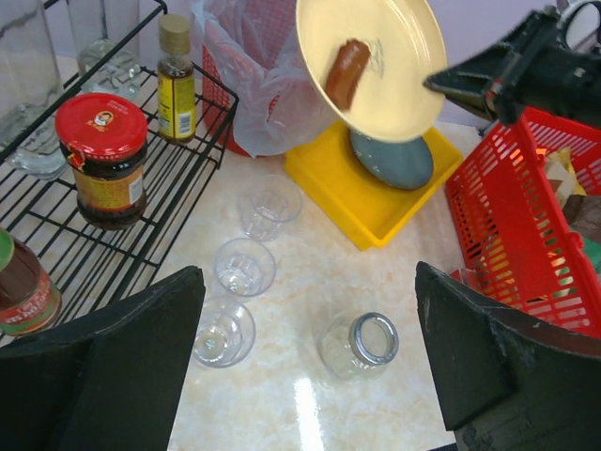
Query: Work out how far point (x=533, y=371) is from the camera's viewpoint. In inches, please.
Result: Approx. 2.7 inches
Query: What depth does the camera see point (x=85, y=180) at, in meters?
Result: Approx. 0.312 meters
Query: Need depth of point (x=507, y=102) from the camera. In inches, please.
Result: Approx. 14.5 inches
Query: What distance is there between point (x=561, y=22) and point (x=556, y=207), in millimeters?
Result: Approx. 301 millimeters
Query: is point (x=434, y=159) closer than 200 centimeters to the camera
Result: Yes
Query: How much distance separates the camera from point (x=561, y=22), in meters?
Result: Approx. 0.345 meters
